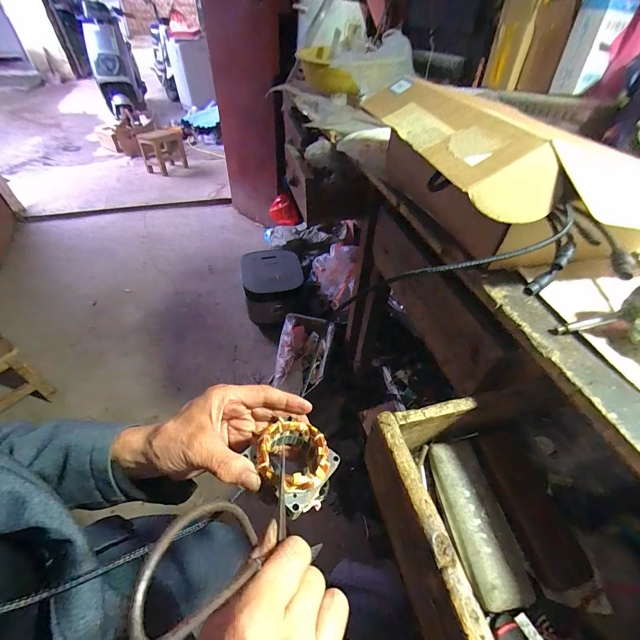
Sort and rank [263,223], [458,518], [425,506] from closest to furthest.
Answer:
[425,506], [458,518], [263,223]

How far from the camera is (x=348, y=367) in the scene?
1081 millimetres

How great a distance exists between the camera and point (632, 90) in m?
0.563

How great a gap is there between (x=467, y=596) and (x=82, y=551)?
0.280m

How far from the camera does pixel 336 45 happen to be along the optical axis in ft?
3.685

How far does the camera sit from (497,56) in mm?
855

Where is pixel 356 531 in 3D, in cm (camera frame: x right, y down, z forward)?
(10.1, 58.8, 86.8)

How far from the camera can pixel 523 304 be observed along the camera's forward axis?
34.7 centimetres

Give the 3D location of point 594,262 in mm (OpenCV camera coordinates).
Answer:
(351, -74, 399)

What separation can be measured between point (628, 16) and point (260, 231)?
151.8 cm

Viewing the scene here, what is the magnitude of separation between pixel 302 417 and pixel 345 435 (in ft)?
2.702

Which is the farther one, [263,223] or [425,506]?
[263,223]

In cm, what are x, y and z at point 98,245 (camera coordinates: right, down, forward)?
(-118.4, -40.1, 166.9)

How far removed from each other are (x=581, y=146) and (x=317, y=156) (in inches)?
21.17

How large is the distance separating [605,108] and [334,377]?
945 mm

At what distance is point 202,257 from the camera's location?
169.7cm

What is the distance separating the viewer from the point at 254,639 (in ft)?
0.552

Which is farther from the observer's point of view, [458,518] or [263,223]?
[263,223]

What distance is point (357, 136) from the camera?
28.01 inches

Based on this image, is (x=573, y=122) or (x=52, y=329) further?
(x=52, y=329)

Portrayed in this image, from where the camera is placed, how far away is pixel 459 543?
0.322 meters

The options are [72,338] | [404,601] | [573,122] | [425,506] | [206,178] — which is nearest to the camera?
[425,506]

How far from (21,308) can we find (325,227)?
54.54 inches
